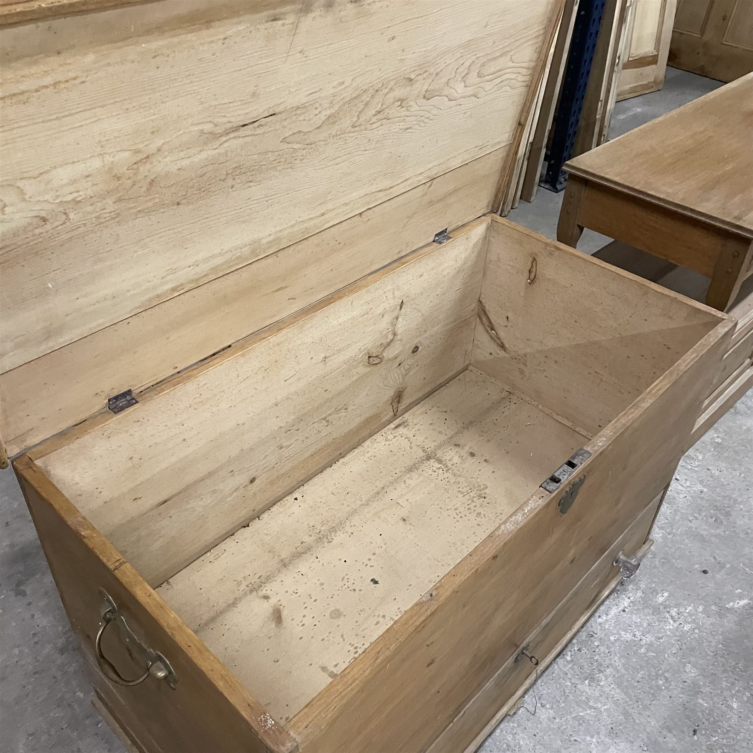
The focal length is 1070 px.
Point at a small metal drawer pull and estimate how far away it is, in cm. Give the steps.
Pixel: (133, 647)
Endpoints: (99, 590), (173, 689)
Span in pixels = √((173 − 99)² + (689 − 590)²) = 124 px
True span ≈ 13.0 cm
Distance = focal length × true span ÷ span in pixels = 1070 × 13.0 ÷ 124 = 112.2 cm
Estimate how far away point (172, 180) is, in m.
1.157
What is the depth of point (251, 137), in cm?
119.8
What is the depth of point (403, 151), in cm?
140.3
